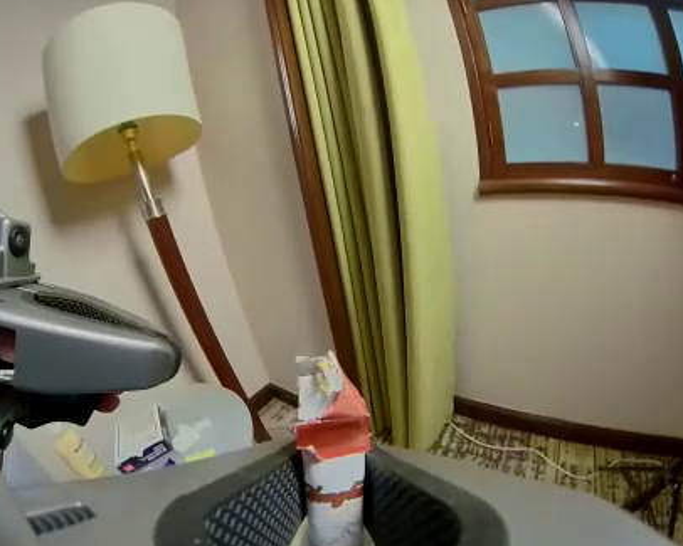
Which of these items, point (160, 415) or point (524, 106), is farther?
point (524, 106)

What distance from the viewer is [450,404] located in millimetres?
894

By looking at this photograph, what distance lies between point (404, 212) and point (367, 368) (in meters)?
0.58

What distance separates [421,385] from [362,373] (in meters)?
0.25

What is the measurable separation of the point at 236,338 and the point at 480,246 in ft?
3.66

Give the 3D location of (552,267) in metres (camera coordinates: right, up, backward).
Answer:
(0.636, 0.036, -0.645)

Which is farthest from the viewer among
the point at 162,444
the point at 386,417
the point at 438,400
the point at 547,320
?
the point at 386,417

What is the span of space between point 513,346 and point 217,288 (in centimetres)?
122.9

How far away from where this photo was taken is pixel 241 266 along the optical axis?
1092 millimetres

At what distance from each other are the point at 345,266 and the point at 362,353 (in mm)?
328

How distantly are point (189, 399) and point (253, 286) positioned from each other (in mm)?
623

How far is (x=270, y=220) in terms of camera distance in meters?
0.89

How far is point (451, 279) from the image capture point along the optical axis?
74.9 cm

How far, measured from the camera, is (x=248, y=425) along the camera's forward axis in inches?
16.62

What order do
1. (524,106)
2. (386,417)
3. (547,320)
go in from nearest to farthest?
1. (524,106)
2. (547,320)
3. (386,417)

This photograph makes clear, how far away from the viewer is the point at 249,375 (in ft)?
3.95

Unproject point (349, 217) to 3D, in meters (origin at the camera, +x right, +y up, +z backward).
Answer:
(0.022, 0.164, -0.750)

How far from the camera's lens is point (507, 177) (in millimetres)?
674

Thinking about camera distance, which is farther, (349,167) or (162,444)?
(349,167)

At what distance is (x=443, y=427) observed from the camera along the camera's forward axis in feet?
3.00

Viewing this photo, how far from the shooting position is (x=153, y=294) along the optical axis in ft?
2.80

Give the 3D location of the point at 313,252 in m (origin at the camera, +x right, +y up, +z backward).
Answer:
(-0.085, 0.063, -0.784)

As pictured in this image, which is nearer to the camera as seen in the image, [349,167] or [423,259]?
[423,259]
